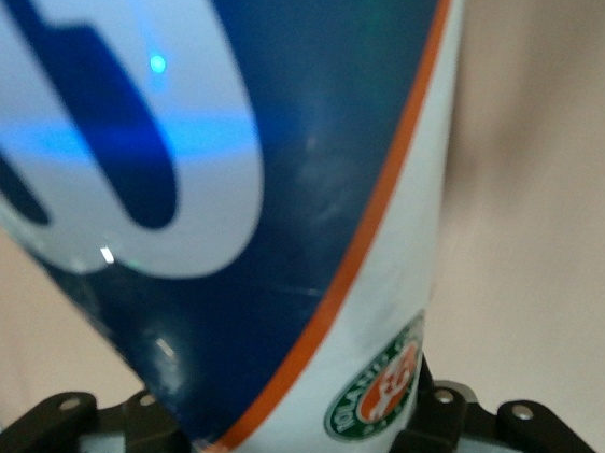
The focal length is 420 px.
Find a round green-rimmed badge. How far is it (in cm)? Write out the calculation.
Position in the image: (374, 397)
Edges: (336, 438), (421, 348)
Size in pixels = sqrt((421 - 336)^2 + (438 - 348)^2) = 124 px
Physical size: about 2.5 cm
Depth = focal length * physical size / size in pixels = 420 * 2.5 / 124 = 8.5 cm
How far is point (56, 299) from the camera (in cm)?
25.4
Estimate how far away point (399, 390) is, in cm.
8.7
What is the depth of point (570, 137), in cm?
15.9
